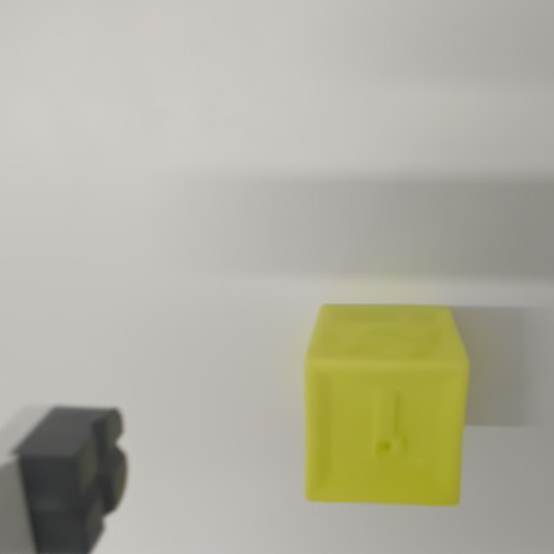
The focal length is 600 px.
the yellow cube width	5.2 centimeters
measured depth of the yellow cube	19.5 centimeters
